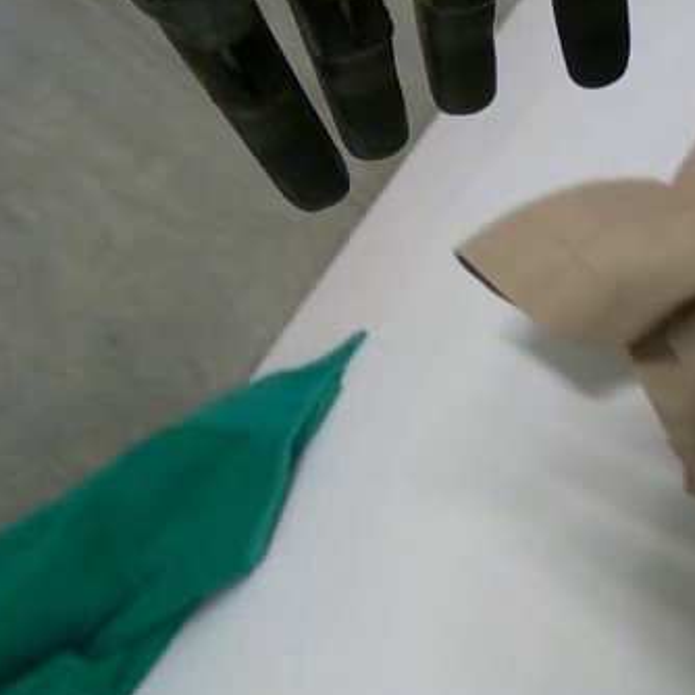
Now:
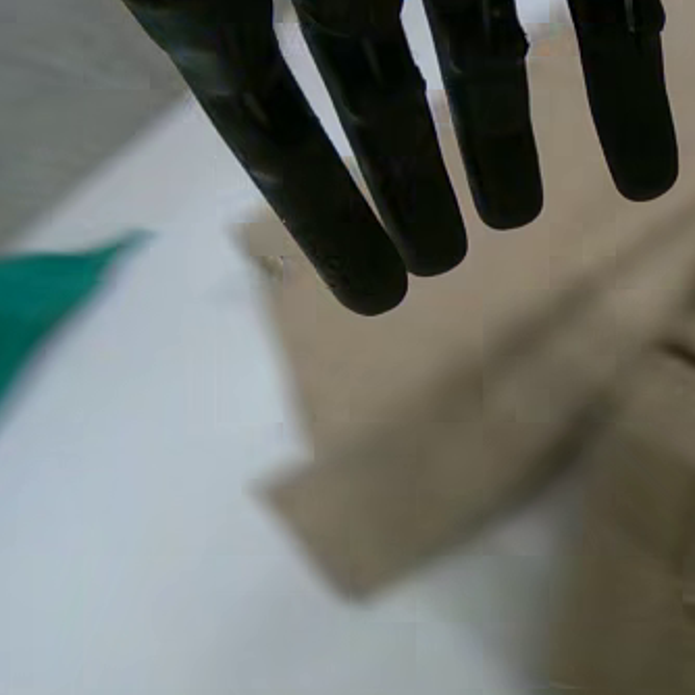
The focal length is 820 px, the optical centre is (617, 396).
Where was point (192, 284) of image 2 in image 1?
[421, 372]
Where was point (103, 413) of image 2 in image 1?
[370, 503]
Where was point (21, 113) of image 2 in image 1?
[249, 256]
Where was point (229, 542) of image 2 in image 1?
[511, 602]
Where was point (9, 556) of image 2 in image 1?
[322, 643]
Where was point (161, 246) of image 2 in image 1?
[385, 345]
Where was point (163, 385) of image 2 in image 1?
[417, 469]
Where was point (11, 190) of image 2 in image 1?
[251, 323]
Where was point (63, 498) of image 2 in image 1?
[355, 584]
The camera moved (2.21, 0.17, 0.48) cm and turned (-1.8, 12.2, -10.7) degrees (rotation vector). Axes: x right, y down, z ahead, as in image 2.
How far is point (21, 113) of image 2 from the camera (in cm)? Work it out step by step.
Same point in image 1: (249, 256)
Lens distortion: too large to triangulate
Depth ≈ 59.0 cm
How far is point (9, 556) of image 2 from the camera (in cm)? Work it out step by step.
Same point in image 1: (322, 643)
Lens distortion: too large to triangulate
Depth ≈ 34.3 cm
